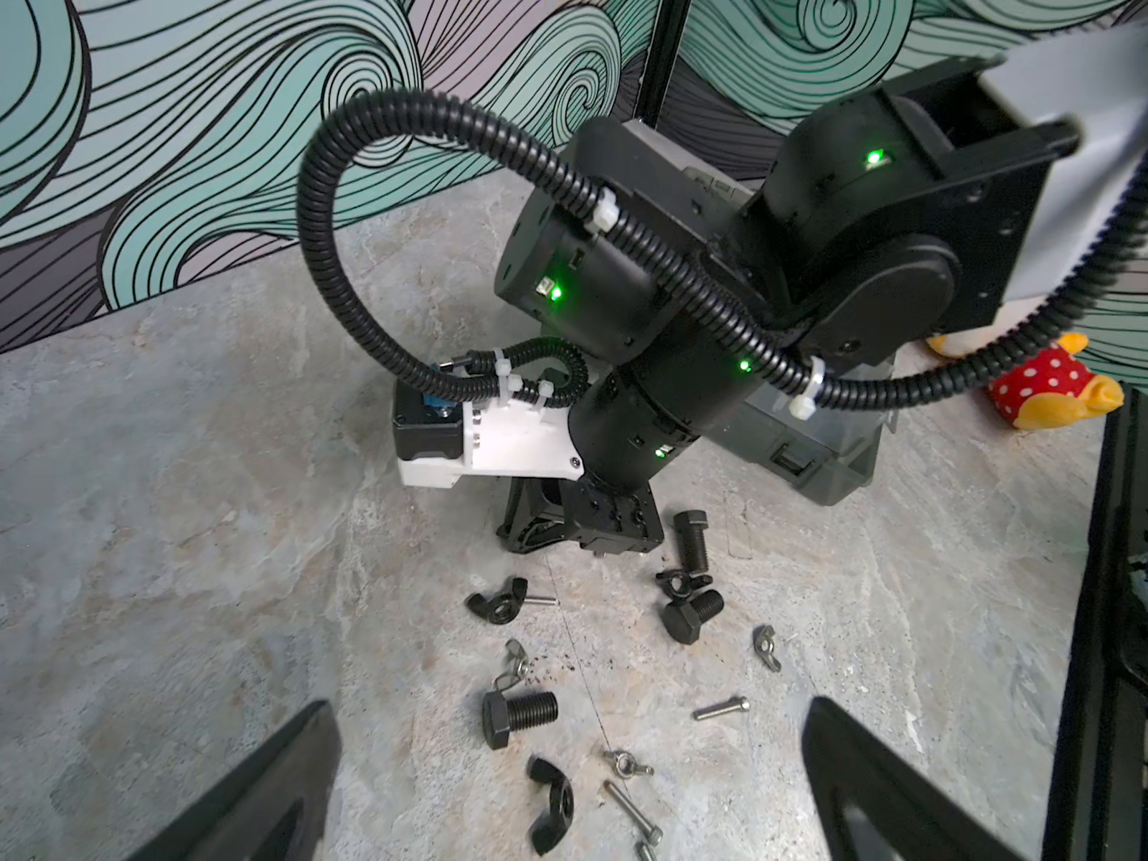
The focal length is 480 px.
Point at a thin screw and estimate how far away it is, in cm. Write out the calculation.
Location: (736, 704)
Opposite edges: (693, 713), (749, 702)
Span in pixels = √((749 - 693)² + (713 - 702)²) = 57 px
Actual span ≈ 3.7 cm
Distance from the camera = focal length × actual span / span in pixels = 480 × 3.7 / 57 = 31.2 cm
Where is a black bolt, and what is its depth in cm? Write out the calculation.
Location: (506, 715)
Opposite edges: (482, 720), (554, 720)
Span in pixels = 554 - 482 = 72 px
Actual span ≈ 4.0 cm
Distance from the camera = focal length × actual span / span in pixels = 480 × 4.0 / 72 = 26.7 cm
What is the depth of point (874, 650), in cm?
34.3
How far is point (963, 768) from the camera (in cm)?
31.0
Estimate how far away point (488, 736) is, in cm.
26.2
